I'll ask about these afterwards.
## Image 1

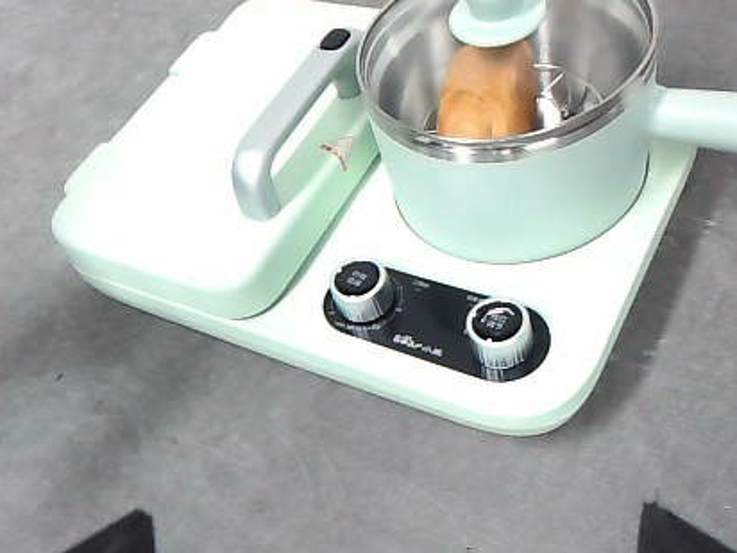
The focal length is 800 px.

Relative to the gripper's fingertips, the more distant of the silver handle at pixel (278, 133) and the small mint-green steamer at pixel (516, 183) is the silver handle.
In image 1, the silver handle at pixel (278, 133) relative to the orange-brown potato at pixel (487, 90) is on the left.
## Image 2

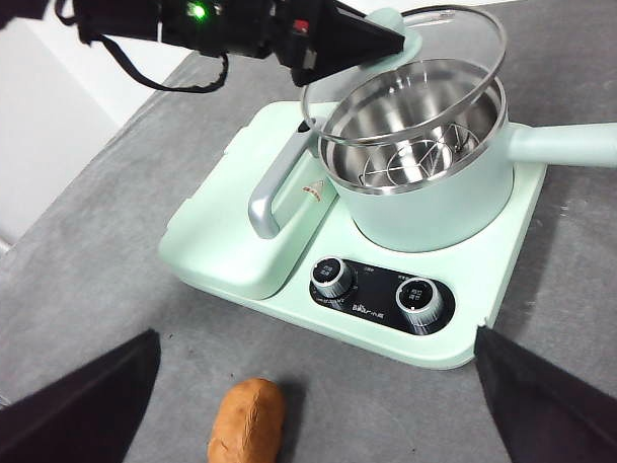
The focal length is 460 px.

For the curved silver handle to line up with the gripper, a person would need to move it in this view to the right.
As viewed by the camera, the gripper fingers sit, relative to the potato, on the right.
